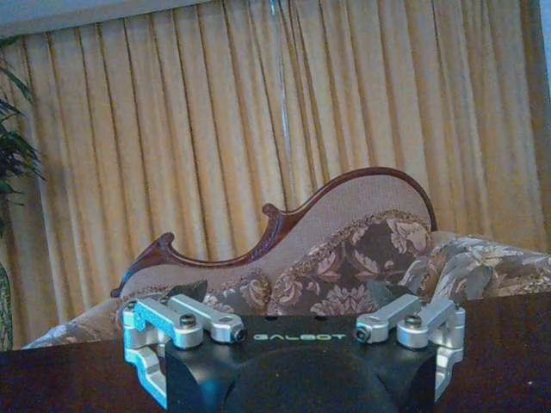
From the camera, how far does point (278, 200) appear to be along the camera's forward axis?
2.22 meters

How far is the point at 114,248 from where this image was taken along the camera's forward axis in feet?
7.75

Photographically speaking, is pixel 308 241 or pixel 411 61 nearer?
pixel 308 241

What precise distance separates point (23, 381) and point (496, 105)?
2.64 m

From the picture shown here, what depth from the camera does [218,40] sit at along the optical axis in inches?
88.11

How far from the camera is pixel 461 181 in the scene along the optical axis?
2.23 m

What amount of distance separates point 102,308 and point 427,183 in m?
2.05

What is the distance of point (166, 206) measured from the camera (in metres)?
2.30

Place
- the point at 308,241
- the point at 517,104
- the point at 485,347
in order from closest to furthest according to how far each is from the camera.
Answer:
the point at 485,347, the point at 308,241, the point at 517,104

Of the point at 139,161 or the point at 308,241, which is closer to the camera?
the point at 308,241

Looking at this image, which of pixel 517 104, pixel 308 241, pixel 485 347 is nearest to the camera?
pixel 485 347

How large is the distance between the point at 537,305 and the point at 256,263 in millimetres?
1326

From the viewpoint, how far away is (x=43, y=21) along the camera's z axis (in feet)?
6.97

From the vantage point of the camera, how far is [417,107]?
219.0 centimetres

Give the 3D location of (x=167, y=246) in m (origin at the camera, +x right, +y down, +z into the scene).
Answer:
(-0.553, 0.199, 1.782)

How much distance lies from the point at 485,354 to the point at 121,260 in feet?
7.80

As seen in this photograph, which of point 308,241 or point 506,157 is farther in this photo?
point 506,157

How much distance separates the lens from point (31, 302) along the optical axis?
2.39 metres

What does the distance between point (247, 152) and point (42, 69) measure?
61.20 inches

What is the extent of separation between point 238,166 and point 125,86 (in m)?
0.96

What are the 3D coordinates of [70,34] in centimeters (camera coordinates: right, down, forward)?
(-139.3, -120.5, 230.3)

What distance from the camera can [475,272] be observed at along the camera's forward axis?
0.88 m

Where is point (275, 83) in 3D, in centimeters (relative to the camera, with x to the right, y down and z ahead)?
(2.6, -83.3, 222.1)
